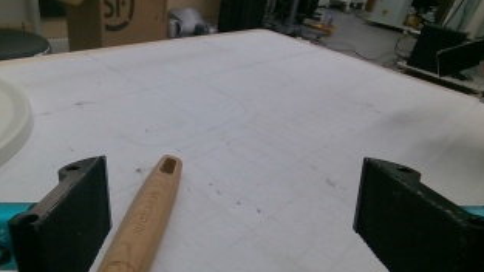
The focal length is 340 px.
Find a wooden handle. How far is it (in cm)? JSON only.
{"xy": [124, 266], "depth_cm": 15.3}
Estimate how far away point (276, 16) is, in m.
3.46
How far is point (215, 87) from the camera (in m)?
0.40
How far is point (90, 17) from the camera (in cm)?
166.6
